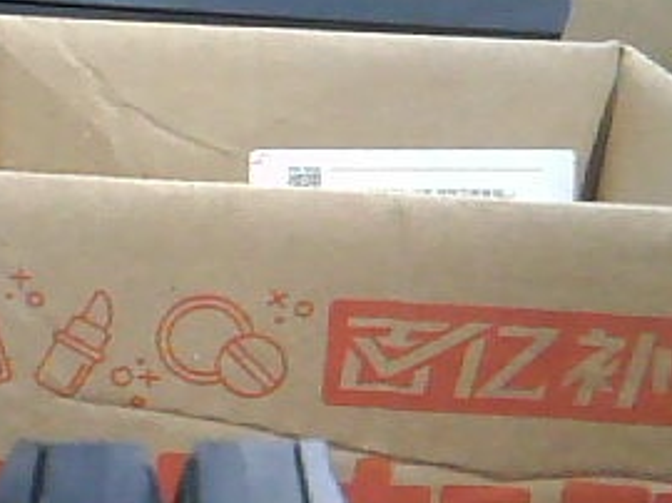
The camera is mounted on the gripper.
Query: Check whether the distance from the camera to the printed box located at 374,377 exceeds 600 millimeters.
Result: no
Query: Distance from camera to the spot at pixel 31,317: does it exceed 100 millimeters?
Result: yes
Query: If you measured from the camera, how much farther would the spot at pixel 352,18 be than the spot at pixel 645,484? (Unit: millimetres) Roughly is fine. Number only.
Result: 654
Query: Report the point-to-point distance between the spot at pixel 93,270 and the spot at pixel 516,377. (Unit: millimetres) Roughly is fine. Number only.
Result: 83
